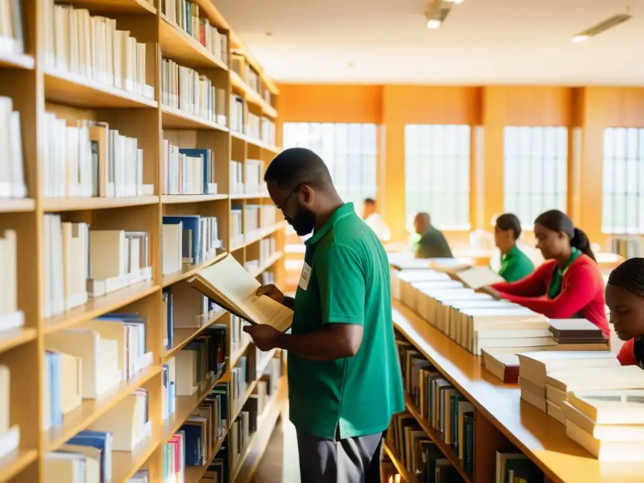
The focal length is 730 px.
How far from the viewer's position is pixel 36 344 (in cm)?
177

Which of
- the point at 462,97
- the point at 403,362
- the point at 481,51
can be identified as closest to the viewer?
the point at 403,362

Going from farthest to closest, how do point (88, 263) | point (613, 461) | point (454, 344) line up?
point (454, 344)
point (88, 263)
point (613, 461)

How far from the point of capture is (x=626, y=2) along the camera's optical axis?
6305 mm

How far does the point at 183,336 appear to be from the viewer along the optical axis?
336 cm

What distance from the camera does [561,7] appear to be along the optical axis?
650 cm

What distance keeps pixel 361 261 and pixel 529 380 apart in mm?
830

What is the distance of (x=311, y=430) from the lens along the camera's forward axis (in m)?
2.50

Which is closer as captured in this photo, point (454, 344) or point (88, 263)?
point (88, 263)

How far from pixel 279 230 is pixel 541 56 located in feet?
13.0

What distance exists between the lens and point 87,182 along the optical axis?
2258 millimetres

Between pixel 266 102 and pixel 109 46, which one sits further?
pixel 266 102

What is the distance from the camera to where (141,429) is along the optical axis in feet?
9.12

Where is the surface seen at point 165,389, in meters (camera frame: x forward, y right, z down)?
(3.12, -0.67, 0.64)

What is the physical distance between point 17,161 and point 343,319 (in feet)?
3.52

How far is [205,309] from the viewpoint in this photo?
366cm

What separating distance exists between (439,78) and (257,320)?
28.7 ft

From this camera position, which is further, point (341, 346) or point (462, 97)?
point (462, 97)

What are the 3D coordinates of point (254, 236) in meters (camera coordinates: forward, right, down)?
(5.50, -0.51, -0.04)

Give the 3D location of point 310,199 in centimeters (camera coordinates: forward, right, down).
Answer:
(253, -4, -15)

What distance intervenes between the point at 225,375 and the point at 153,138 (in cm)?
175

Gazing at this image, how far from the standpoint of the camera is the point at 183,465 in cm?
330

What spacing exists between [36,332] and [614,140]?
38.9ft
